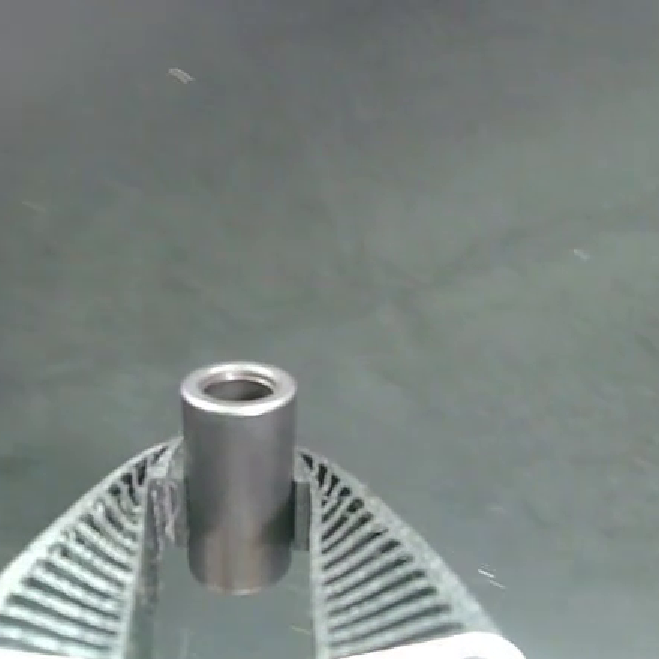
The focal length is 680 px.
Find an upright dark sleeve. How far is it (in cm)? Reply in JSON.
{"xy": [238, 433], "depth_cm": 11.0}
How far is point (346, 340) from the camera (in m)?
0.246
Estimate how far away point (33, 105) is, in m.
0.317
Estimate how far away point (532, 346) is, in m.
0.238
